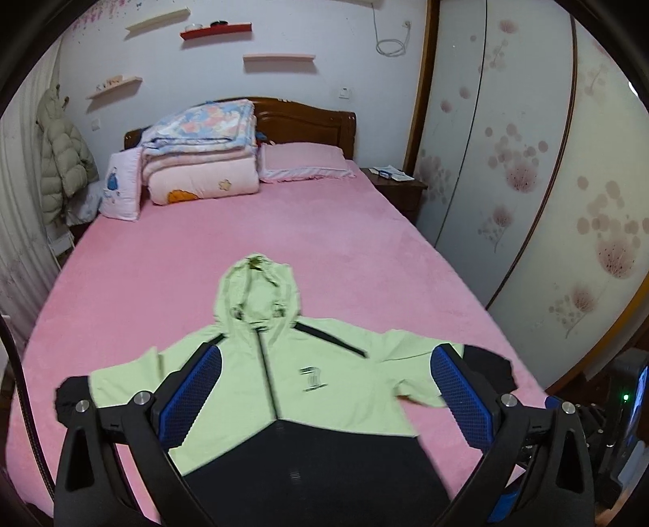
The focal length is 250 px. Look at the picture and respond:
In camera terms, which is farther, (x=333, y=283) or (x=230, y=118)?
(x=230, y=118)

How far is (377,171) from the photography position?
1814 mm

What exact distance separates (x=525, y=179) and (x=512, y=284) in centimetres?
59.3

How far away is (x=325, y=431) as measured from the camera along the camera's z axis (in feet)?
1.368

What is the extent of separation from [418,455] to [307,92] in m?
2.049

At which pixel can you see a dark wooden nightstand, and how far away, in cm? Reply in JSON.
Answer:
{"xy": [399, 190], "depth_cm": 172.7}

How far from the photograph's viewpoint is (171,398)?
66mm

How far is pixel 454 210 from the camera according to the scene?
1.586 m

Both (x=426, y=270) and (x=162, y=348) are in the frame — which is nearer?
(x=162, y=348)

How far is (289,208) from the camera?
1159 mm

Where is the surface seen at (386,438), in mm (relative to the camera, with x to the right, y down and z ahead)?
(123, 321, 406)

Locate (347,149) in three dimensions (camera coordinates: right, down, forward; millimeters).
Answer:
(182, -945, 1745)

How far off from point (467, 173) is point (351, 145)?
0.877 metres

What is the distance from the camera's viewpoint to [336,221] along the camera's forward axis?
108.1cm

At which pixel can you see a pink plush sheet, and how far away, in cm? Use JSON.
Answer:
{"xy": [251, 243], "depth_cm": 91.0}

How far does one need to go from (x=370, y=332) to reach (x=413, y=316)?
0.154 m

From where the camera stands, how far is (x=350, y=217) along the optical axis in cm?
112.1

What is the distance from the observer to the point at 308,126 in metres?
1.574

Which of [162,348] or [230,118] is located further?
[230,118]
